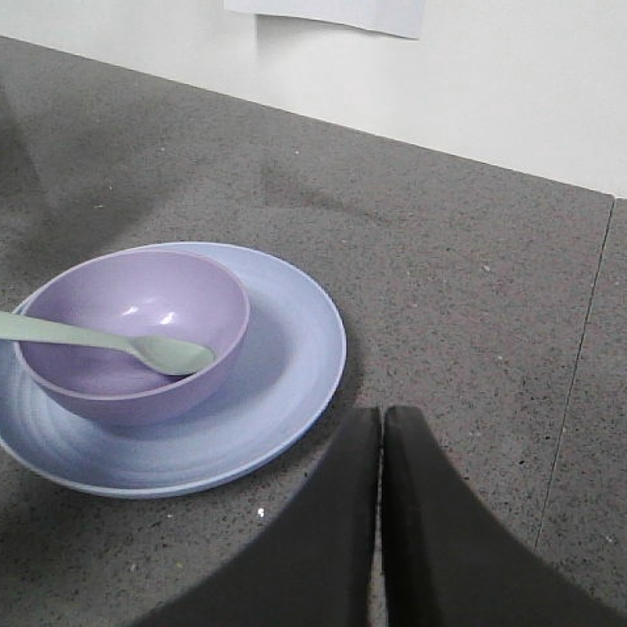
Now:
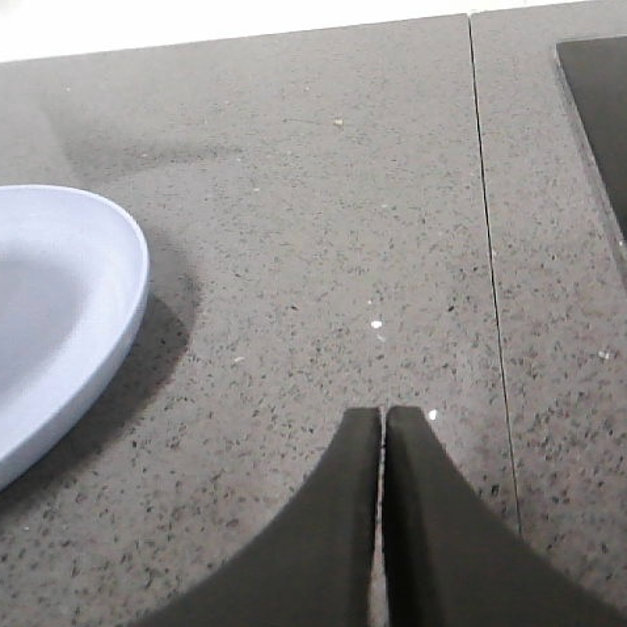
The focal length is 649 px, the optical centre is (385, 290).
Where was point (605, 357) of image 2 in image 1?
[608, 541]
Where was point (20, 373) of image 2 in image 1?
[246, 397]
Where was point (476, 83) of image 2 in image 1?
[599, 272]
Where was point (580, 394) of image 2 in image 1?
[584, 560]
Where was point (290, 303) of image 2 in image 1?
hidden
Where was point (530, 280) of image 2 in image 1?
[581, 462]
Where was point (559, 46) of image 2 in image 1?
out of view
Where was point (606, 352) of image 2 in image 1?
[611, 537]
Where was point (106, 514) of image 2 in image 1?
hidden
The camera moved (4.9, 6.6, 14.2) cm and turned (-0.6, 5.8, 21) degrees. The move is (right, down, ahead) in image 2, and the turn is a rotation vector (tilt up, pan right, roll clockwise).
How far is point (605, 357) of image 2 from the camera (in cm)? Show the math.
Same point in image 1: (608, 541)
Lens distortion: small
With the camera's turn undone = (608, 541) rotated by (0.6, -5.8, -21) degrees = (608, 444)
Shift in y = 444 - 357 = 87 px
Pixels from centre = 444 - 290 = 154 px
Depth = (focal length * move down - pixels from centre * move ahead) / shift = (649 * 6.6 - 154 * 14.2) / 87 = (4283.4 - 2186.8) / 87 = 2096.6 / 87 = 24.1 cm
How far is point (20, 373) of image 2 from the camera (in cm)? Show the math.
Same point in image 1: (246, 397)
Lens distortion: small
With the camera's turn undone = (246, 397) rotated by (0.6, -5.8, -21) degrees = (225, 448)
Shift in x = 225 - 20 = 205 px
Pixels from centre = 225 - 385 = -160 px
Depth = (focal length * move right - pixels from centre * move ahead) / shift = (649 * 4.9 - (-160) * 14.2) / 205 = (3180.1 - (-2272)) / 205 = 5452.1 / 205 = 26.6 cm
